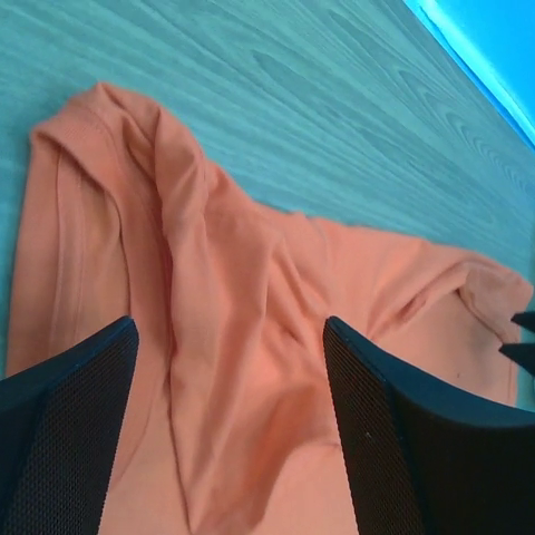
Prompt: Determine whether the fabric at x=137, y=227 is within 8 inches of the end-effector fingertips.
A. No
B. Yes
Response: B

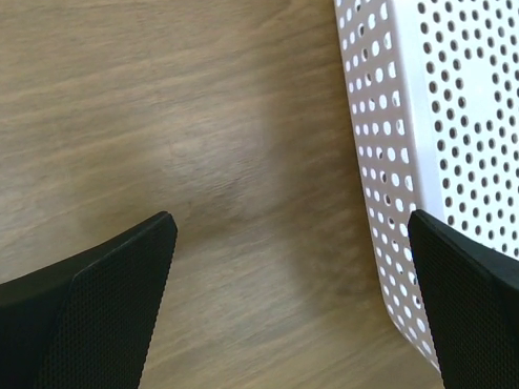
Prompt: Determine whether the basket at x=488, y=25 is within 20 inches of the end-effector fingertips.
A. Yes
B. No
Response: A

